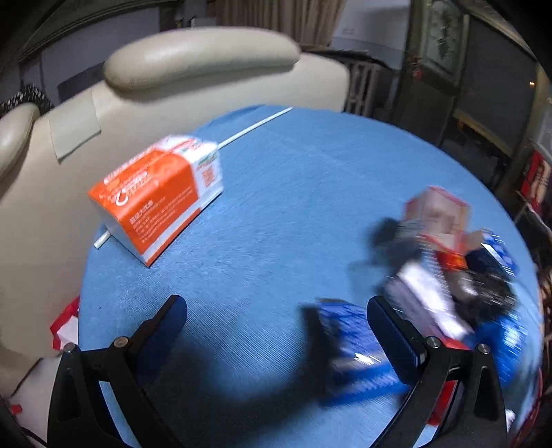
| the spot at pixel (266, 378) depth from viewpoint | 122 mm |
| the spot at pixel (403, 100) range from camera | 1205 mm |
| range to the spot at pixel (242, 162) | 298 mm |
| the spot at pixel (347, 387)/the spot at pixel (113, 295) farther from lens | The spot at pixel (113, 295) |
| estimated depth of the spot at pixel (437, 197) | 138 mm |
